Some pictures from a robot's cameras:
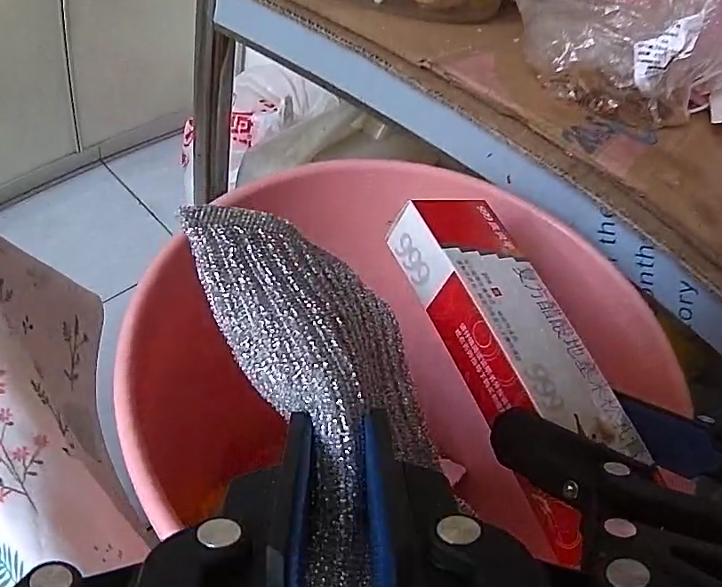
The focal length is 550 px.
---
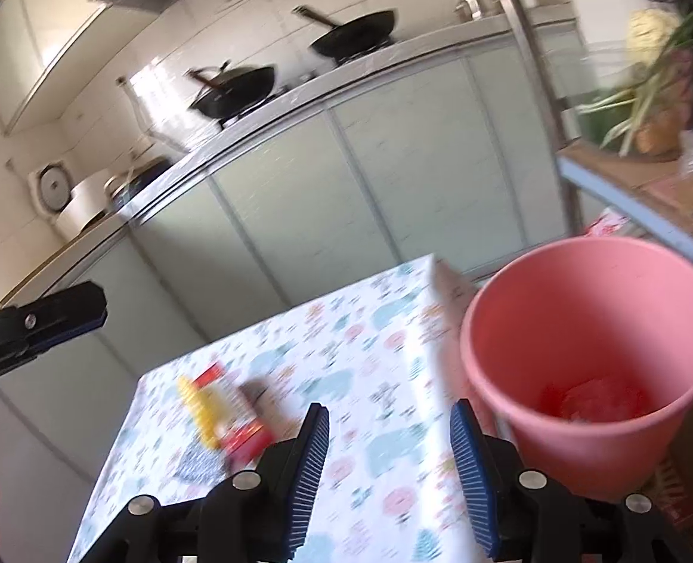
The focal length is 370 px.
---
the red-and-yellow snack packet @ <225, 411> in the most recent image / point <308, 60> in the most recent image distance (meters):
1.44
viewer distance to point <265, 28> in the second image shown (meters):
1.26
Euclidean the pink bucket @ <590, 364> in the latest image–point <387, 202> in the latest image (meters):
0.77
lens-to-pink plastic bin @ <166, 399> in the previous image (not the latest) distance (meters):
0.18
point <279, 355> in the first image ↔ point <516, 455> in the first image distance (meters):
0.08
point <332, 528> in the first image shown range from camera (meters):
0.10
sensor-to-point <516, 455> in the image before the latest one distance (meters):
0.15
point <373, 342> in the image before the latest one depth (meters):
0.14
